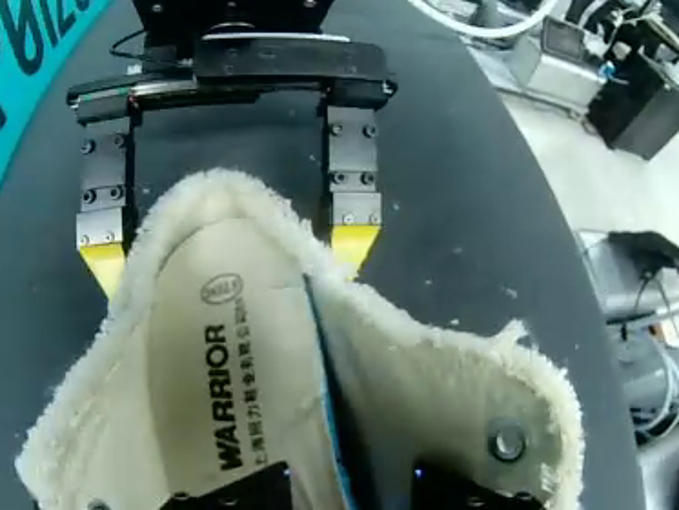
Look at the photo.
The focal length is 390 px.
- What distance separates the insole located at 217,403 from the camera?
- Around 11.8 cm.
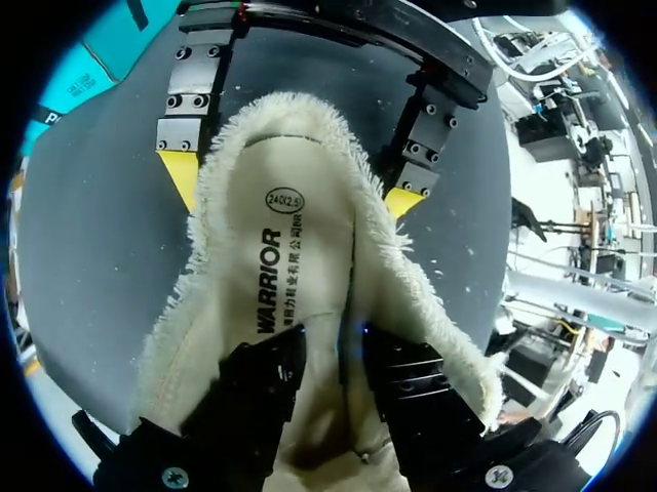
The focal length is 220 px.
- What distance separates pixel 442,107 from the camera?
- Around 7.2 cm.
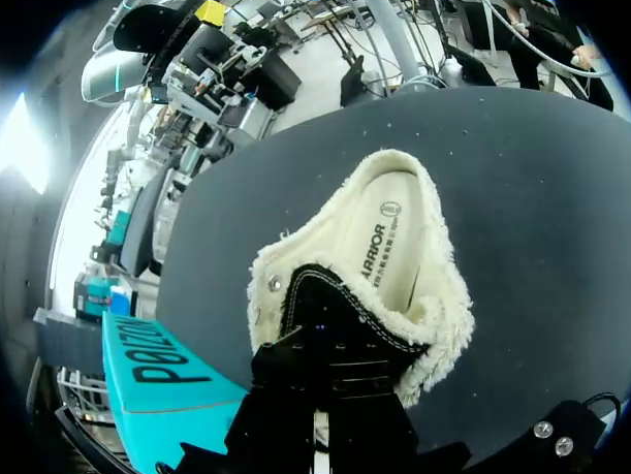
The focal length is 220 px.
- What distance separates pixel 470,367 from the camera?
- Around 10.8 cm.
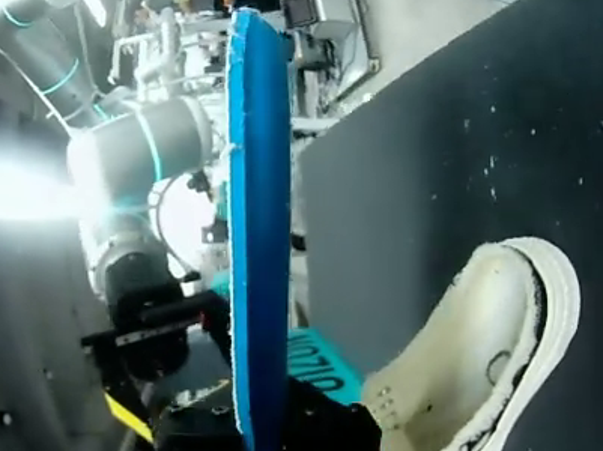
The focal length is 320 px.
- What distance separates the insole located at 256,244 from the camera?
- Around 6.7 cm.
